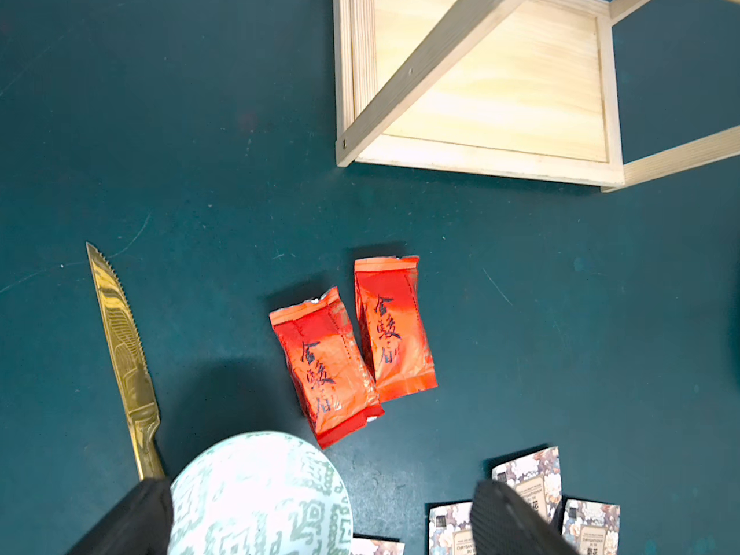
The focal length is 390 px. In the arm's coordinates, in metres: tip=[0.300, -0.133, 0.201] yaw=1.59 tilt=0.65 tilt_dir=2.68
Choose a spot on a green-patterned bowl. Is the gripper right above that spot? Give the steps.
Green-patterned bowl: at (262, 529)
Where the gripper would land: (234, 385)
Gap right in the picture ≈ 0.019 m
Gap up in the picture ≈ -0.090 m
Picture right, in the arm's axes = (cos(yaw), sin(yaw)) = (cos(1.59), sin(1.59)) = (-0.019, 1.000)
Picture up, in the arm's axes = (-sin(yaw), cos(yaw)) = (-1.000, -0.019)
Move = gap right × picture right + gap up × picture up = 0.019 × (-0.019, 1.000) + (-0.090) × (-1.000, -0.019) = (0.090, 0.021) m
New position = tip + move = (0.300, -0.133) + (0.090, 0.021) = (0.390, -0.112) m
Distance to move = √(0.090² + 0.021²) = 0.092 m
Lined up (within 0.02 m)? 0.092 ≥ 0.02, so no
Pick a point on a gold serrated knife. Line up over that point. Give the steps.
Gold serrated knife: at (123, 339)
Where the gripper would land: (234, 385)
Gap right in the picture ≈ -0.071 m
Gap up in the picture ≈ 0.031 m
Picture right, in the arm's axes = (cos(yaw), sin(yaw)) = (cos(1.59), sin(1.59)) = (-0.019, 1.000)
Picture up, in the arm's axes = (-sin(yaw), cos(yaw)) = (-1.000, -0.019)
Move = gap right × picture right + gap up × picture up = -0.071 × (-0.019, 1.000) + 0.031 × (-1.000, -0.019) = (-0.030, -0.072) m
New position = tip + move = (0.300, -0.133) + (-0.030, -0.072) = (0.270, -0.205) m
Distance to move = √((-0.030)² + (-0.072)²) = 0.078 m
Lined up before moving (within 0.02 m)? 0.078 ≥ 0.02, so no
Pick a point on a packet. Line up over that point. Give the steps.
Packet: at (312, 327)
Where the gripper would land: (234, 385)
Gap right in the picture ≈ 0.052 m
Gap up in the picture ≈ 0.038 m
Picture right, in the arm's axes = (cos(yaw), sin(yaw)) = (cos(1.59), sin(1.59)) = (-0.019, 1.000)
Picture up, in the arm's axes = (-sin(yaw), cos(yaw)) = (-1.000, -0.019)
Move = gap right × picture right + gap up × picture up = 0.052 × (-0.019, 1.000) + 0.038 × (-1.000, -0.019) = (-0.039, 0.051) m
New position = tip + move = (0.300, -0.133) + (-0.039, 0.051) = (0.261, -0.082) m
Distance to move = √((-0.039)² + 0.051²) = 0.064 m
Lined up before moving (within 0.02 m)? 0.064 ≥ 0.02, so no
